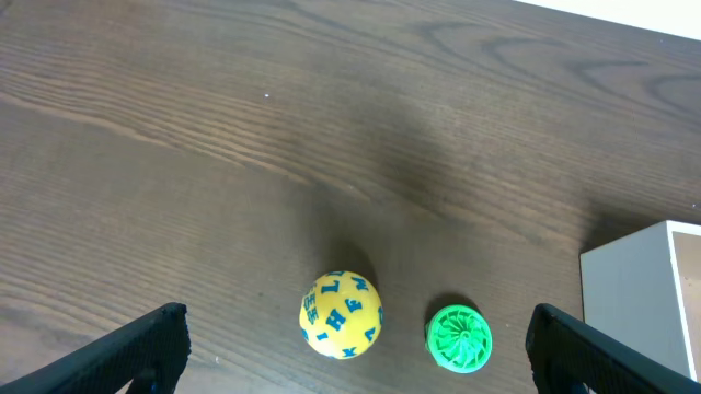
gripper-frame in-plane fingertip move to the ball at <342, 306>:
left: 0.7 cm, down: 11.0 cm
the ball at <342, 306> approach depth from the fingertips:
12.3 cm
